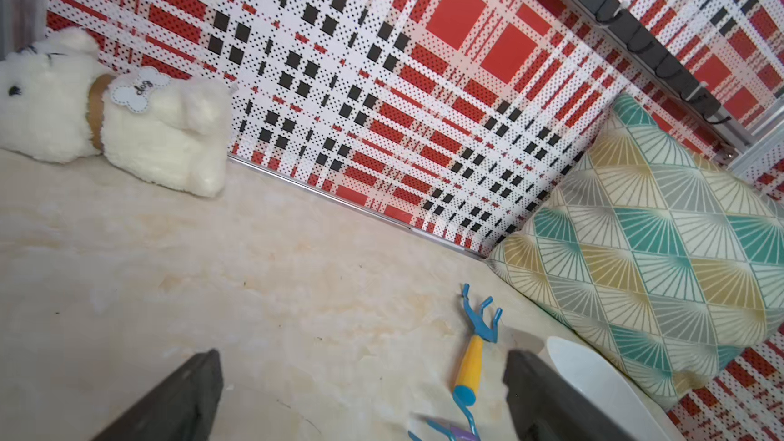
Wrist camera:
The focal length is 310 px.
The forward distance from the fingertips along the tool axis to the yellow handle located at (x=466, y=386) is 6.3 in.
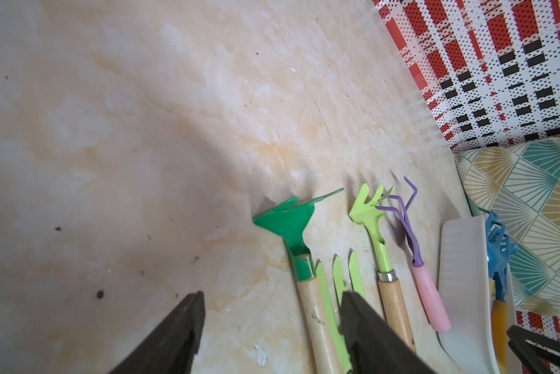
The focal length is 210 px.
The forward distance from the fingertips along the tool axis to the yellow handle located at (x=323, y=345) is 1.2 in.
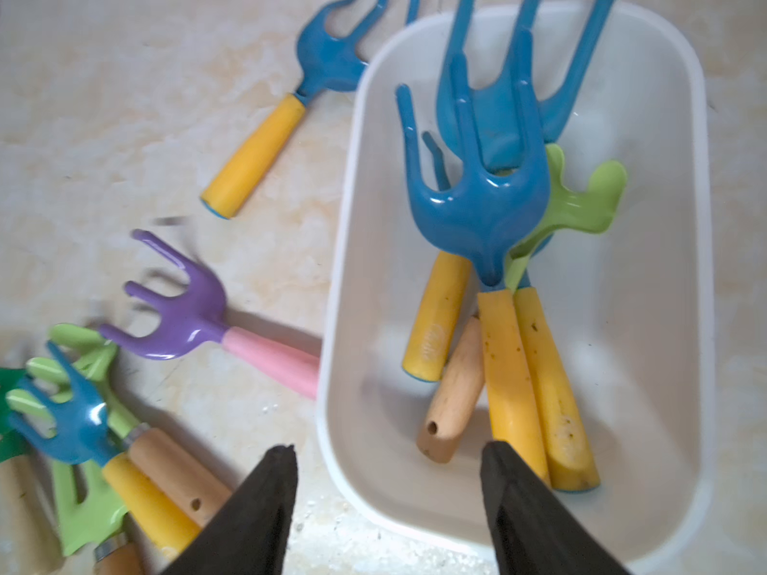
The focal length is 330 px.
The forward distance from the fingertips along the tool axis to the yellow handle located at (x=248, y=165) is 7.6 in.
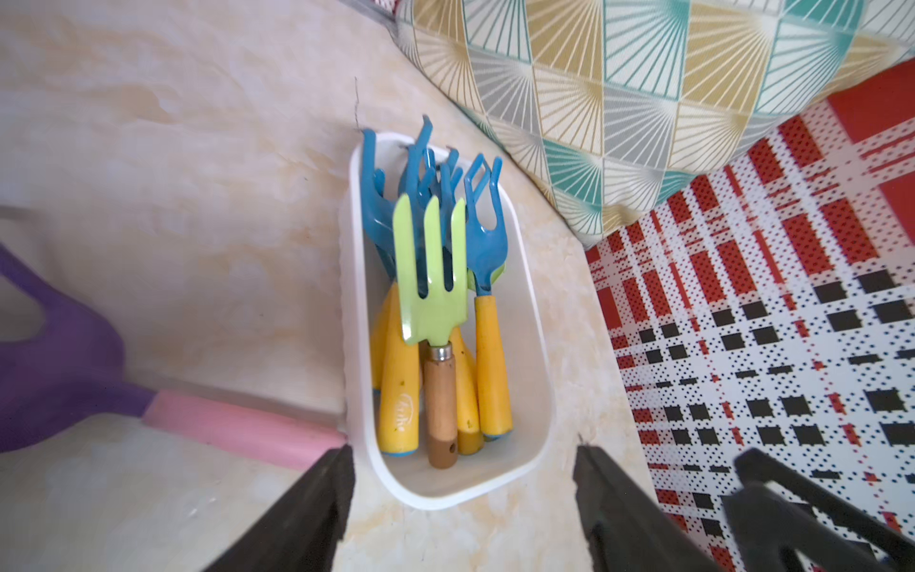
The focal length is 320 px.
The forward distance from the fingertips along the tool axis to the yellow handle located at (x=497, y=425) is 4.3 in.
